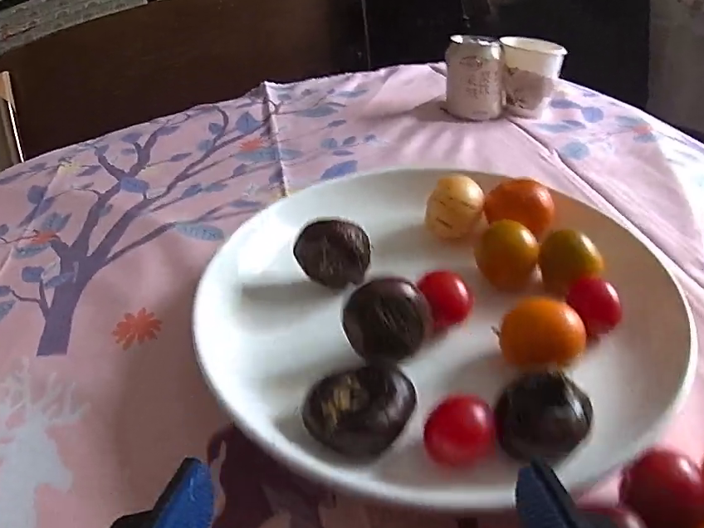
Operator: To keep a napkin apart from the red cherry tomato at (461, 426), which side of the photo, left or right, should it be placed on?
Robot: left
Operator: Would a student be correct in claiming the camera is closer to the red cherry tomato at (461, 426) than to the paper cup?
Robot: yes
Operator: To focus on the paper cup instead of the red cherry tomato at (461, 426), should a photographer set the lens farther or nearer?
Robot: farther
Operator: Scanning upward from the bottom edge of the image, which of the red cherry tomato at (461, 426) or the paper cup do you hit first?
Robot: the red cherry tomato
